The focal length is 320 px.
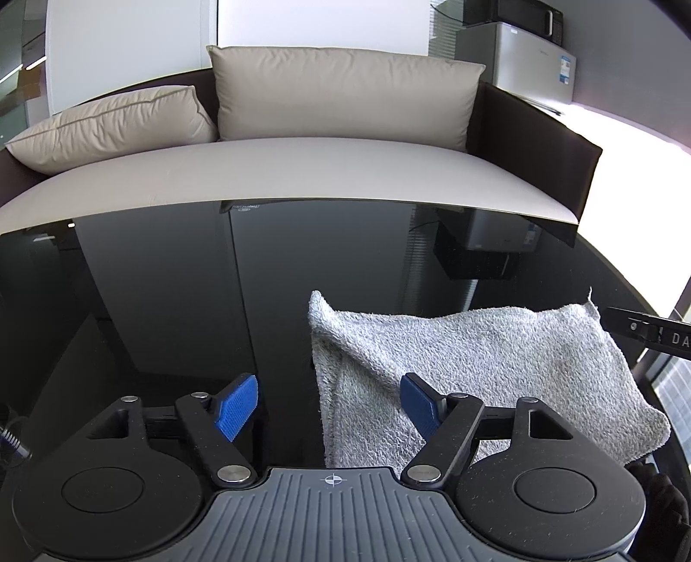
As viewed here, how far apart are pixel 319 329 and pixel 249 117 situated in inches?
40.11

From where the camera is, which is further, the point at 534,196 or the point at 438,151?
the point at 438,151

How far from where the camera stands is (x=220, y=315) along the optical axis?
240mm

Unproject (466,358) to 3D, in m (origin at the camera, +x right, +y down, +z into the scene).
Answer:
(0.089, 0.036, 0.199)

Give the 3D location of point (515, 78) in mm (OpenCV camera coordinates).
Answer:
(793, -973, 972)

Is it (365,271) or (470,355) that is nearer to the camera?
(470,355)

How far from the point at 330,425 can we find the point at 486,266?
0.767ft

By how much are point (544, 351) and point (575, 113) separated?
161.4 centimetres

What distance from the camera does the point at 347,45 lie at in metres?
1.03

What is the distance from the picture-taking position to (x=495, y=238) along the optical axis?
1.157 feet

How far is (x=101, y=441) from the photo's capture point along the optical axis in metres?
0.06

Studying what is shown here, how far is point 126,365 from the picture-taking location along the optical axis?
0.647 feet

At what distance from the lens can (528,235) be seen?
0.37m

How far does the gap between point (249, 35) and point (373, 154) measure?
2.902ft

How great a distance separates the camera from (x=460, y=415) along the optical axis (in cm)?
8.8

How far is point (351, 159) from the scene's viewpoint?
2.408 feet

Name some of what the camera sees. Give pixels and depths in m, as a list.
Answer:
- black table [172, 281]: 0.275 m

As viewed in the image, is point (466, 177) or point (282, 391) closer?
point (282, 391)
